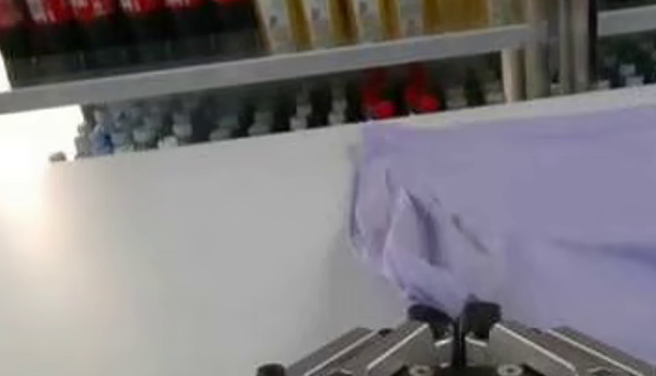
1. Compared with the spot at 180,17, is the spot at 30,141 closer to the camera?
nope
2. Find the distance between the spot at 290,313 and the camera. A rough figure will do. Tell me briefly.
12 inches.
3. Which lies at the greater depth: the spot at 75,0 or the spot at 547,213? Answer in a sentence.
My answer is the spot at 75,0.
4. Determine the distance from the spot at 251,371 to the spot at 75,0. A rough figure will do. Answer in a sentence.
I get 35 inches.
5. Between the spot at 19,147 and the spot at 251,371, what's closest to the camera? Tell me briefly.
Looks like the spot at 251,371.
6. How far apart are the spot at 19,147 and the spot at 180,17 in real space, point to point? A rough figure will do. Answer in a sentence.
I'd say 36 inches.
